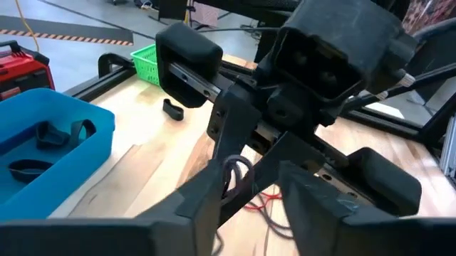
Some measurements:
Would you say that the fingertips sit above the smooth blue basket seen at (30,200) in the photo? yes
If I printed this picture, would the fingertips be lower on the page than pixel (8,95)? yes
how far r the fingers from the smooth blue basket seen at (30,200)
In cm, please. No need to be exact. approx. 23 cm
